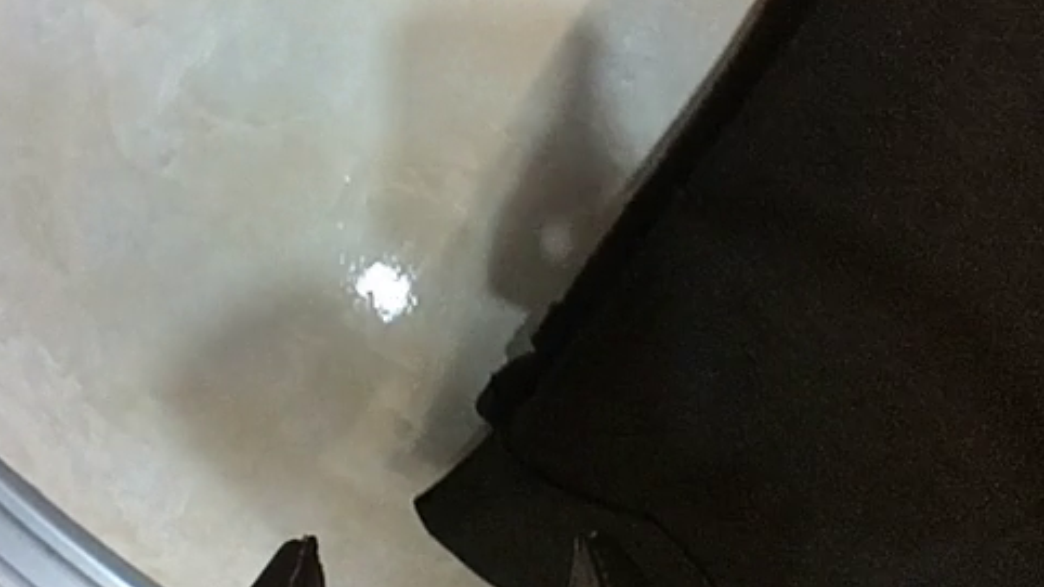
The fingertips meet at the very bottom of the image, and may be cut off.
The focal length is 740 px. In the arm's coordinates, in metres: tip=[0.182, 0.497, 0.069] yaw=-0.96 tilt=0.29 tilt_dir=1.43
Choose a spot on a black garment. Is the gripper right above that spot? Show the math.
Black garment: pixel (828, 384)
Going straight down, the gripper lands at: (502, 389)
Error right in the picture ~ 0.062 m
Error up in the picture ~ 0.009 m
Picture right, in the arm's axes = (cos(yaw), sin(yaw)) = (cos(-0.96), sin(-0.96)) = (0.574, -0.819)
Picture up, in the arm's axes = (-sin(yaw), cos(yaw)) = (0.819, 0.574)
Move = error right * picture right + error up * picture up = 0.062 * (0.574, -0.819) + 0.009 * (0.819, 0.574) = (0.043, -0.046) m
New position = tip + move = (0.182, 0.497) + (0.043, -0.046) = (0.225, 0.451) m
Length of the move = sqrt(0.043**2 + (-0.046)**2) = 0.063 m
Lined up (within 0.02 m)? 0.063 >= 0.02, so no
